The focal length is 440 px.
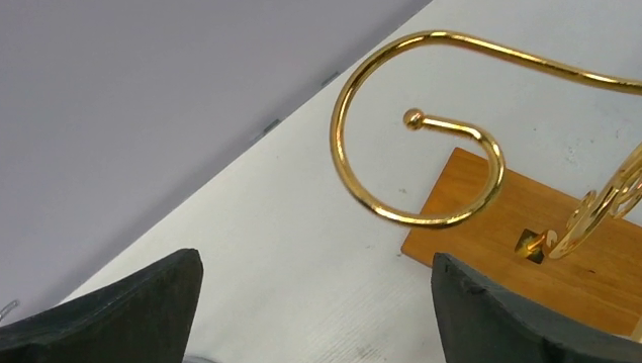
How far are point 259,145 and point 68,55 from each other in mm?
236

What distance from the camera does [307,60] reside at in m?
0.49

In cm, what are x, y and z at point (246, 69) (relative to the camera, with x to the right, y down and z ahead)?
(-7.2, -10.8, 43.4)

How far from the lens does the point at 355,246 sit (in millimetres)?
453

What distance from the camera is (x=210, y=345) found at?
0.45 m

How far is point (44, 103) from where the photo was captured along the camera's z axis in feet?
1.05

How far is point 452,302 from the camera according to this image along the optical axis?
12.1 centimetres

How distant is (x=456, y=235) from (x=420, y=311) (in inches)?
3.27

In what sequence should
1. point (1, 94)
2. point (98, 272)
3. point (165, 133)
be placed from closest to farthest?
point (1, 94) < point (165, 133) < point (98, 272)

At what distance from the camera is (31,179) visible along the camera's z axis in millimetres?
365

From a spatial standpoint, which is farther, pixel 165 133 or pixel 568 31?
pixel 568 31

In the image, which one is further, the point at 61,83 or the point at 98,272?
the point at 98,272

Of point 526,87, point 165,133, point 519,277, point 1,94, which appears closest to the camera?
point 1,94

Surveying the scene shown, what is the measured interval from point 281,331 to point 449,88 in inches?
12.45

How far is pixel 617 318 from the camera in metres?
0.36

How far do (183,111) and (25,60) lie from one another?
146mm

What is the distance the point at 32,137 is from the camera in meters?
0.34

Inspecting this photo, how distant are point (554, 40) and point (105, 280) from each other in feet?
1.87

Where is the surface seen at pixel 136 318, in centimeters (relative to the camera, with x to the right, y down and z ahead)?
(-4.3, 3.2, 10.0)

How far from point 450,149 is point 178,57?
279 mm

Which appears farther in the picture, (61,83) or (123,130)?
(123,130)

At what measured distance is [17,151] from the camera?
336 millimetres

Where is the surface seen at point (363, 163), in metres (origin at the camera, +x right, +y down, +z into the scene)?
(0.046, -0.019, 0.479)
